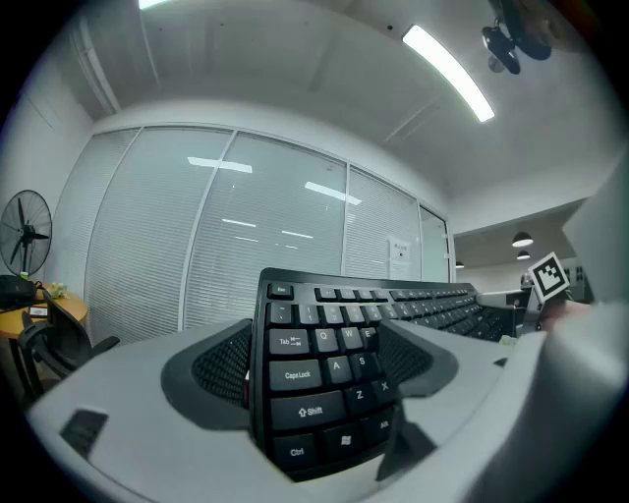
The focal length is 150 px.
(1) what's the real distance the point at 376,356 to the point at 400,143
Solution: It comes to 253.3 cm.
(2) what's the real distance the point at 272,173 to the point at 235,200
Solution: It comes to 35.8 cm.
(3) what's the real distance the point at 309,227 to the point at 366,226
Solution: It comes to 53.9 cm.
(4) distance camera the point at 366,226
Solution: Its depth is about 128.1 cm.
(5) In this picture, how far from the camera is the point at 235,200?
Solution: Its depth is about 91.6 cm.
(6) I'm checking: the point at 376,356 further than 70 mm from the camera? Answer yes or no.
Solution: Yes.
